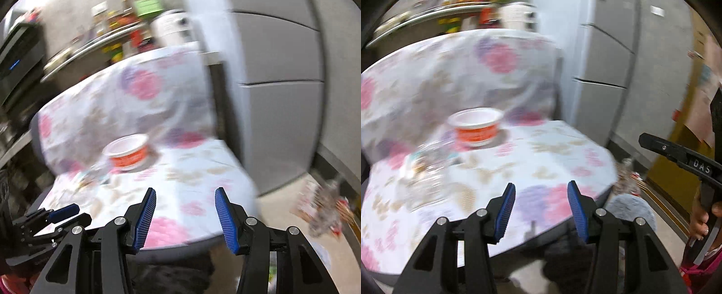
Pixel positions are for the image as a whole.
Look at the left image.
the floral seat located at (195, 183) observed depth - 33.1 cm
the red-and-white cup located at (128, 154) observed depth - 41.2 cm
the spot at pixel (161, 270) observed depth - 20.7 cm
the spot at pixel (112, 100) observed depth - 46.8 cm
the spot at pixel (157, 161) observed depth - 47.5 cm
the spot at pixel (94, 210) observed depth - 31.3 cm
